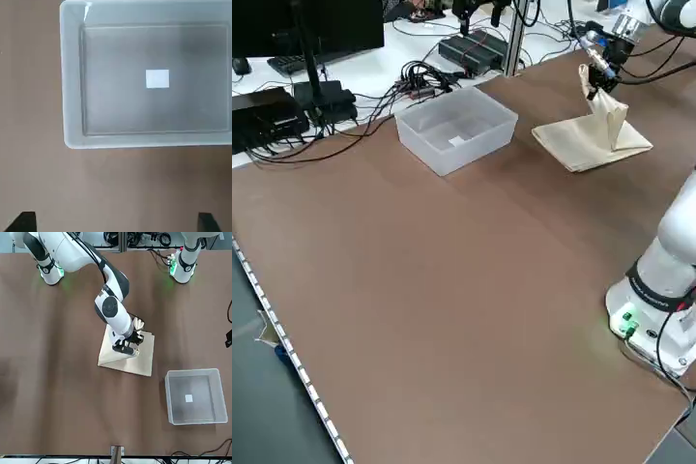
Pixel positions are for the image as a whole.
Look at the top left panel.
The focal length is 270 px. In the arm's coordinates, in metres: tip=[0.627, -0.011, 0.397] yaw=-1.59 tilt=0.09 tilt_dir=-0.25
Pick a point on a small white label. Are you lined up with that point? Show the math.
Small white label: at (158, 79)
Spot straight below the gripper: (128, 146)
Offset right in the image ≈ 0.060 m
Offset up in the image ≈ 0.132 m
Image right, in the arm's axes = (cos(yaw), sin(yaw)) = (cos(-1.59), sin(-1.59)) = (-0.019, -1.000)
Image up, in the arm's axes = (-sin(yaw), cos(yaw)) = (1.000, -0.019)
Move = offset right * image right + offset up * image up = 0.060 * (-0.019, -1.000) + 0.132 * (1.000, -0.019) = (0.131, -0.063) m
New position = tip + move = (0.627, -0.011) + (0.131, -0.063) = (0.758, -0.074) m
Length of the move = sqrt(0.131^2 + (-0.063)^2) = 0.145 m
Lined up (within 0.02 m)? 0.145 >= 0.02, so no
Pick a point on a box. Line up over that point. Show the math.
Box: at (70, 74)
Spot straight below the gripper: (128, 146)
Offset right in the image ≈ -0.099 m
Offset up in the image ≈ 0.130 m
Image right, in the arm's axes = (cos(yaw), sin(yaw)) = (cos(-1.59), sin(-1.59)) = (-0.019, -1.000)
Image up, in the arm's axes = (-sin(yaw), cos(yaw)) = (1.000, -0.019)
Move = offset right * image right + offset up * image up = -0.099 * (-0.019, -1.000) + 0.130 * (1.000, -0.019) = (0.132, 0.097) m
New position = tip + move = (0.627, -0.011) + (0.132, 0.097) = (0.759, 0.086) m
Length of the move = sqrt(0.132^2 + 0.097^2) = 0.164 m
Lined up already (within 0.02 m)? 0.164 >= 0.02, so no
